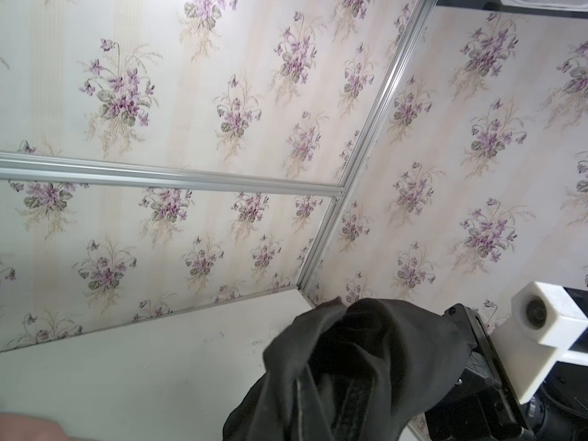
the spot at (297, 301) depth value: 100.4 centimeters
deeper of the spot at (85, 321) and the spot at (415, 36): the spot at (415, 36)
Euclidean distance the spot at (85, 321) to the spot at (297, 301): 61.7 centimeters
